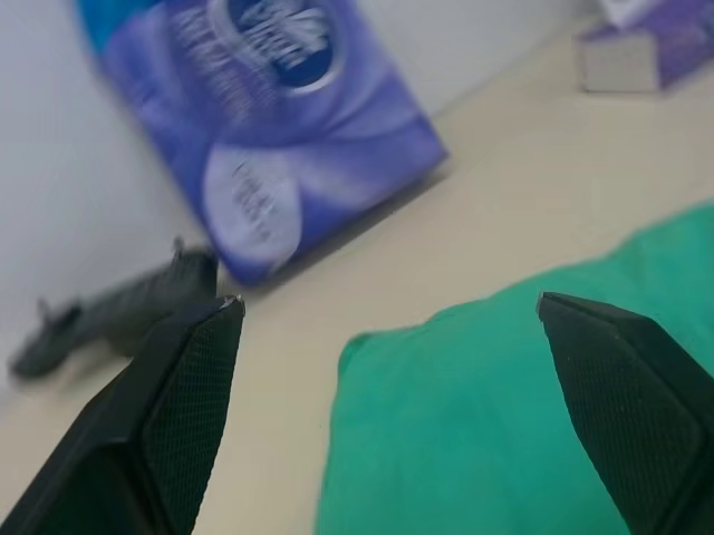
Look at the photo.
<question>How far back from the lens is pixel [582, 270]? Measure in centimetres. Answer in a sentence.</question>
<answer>The camera is 23.3 cm from pixel [582, 270].</answer>
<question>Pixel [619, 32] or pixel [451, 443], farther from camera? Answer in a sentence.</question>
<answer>I'd go with pixel [619, 32].</answer>
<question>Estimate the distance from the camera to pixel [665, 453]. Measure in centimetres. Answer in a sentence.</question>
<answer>I'd estimate 6.4 cm.</answer>
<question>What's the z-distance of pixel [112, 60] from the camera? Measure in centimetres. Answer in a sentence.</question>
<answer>The depth is 38.4 cm.</answer>
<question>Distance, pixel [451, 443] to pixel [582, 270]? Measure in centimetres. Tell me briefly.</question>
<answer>Roughly 12.0 cm.</answer>
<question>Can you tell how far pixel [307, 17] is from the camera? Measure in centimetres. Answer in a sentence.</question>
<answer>I'd say 42.4 cm.</answer>
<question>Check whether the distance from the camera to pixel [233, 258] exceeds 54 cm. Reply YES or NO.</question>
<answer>NO</answer>
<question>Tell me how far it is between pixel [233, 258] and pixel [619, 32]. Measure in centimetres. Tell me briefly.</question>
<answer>About 41.2 cm, straight-line.</answer>
